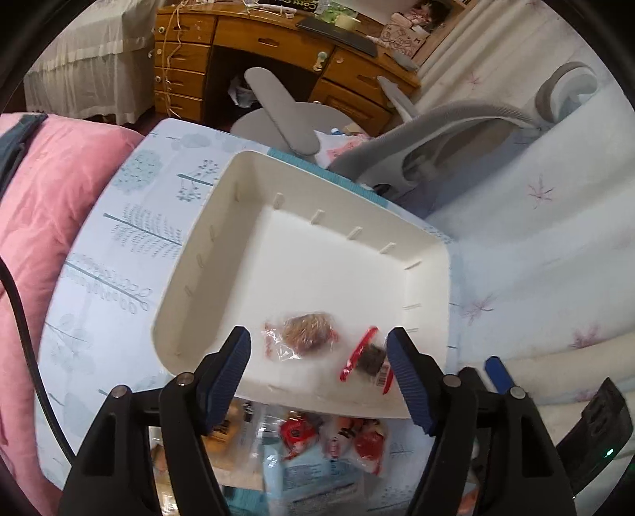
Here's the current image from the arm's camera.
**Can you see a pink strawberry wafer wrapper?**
no

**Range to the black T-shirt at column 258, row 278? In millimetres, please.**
I don't see the black T-shirt anywhere in the frame.

